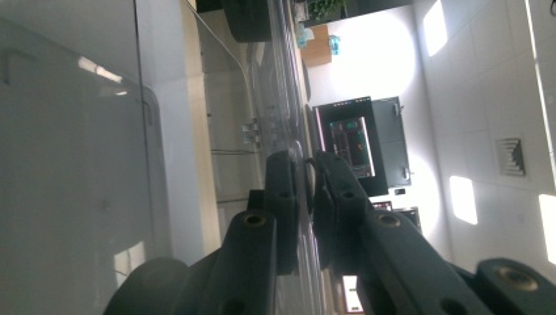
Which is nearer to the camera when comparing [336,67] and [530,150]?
[530,150]

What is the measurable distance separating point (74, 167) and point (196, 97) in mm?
230

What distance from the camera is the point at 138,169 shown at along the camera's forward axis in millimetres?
254

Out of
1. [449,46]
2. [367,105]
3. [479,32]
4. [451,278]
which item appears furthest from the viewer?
[449,46]

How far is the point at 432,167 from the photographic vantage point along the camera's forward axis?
3.81 m

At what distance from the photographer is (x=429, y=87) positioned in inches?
148.41

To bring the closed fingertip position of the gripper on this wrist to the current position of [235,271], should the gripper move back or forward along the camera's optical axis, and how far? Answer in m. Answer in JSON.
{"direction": "back", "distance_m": 0.059}

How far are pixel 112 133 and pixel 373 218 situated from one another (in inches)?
8.92

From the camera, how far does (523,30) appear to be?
221.9cm

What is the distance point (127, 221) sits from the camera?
23.2cm

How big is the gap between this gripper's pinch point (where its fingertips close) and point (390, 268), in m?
0.06

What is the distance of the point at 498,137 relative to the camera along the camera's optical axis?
2.65 metres

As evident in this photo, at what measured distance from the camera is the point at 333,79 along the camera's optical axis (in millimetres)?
3973

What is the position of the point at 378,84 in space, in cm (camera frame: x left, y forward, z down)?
(-137.8, 388.5, -98.6)

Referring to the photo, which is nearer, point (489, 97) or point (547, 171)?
point (547, 171)

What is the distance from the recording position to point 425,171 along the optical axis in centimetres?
382.6

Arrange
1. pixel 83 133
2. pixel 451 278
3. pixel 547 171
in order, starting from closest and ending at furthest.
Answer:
pixel 451 278 → pixel 83 133 → pixel 547 171

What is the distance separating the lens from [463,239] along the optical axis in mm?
3501

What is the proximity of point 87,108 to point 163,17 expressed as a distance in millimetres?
181

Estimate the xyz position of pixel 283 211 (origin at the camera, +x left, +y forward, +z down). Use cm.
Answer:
(-0.2, 7.6, 1.5)

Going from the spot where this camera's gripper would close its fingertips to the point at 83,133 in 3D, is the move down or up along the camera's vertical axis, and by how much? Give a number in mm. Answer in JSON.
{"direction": "up", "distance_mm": 23}

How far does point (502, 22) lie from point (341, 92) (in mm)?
1875

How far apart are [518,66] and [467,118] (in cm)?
84.7

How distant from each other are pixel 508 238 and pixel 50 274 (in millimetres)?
3561

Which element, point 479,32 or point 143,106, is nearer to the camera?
point 143,106

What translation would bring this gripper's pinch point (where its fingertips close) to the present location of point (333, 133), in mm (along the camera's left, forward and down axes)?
(-335, 1629, -151)

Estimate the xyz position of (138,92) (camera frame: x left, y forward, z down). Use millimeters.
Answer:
(132, 270, -61)
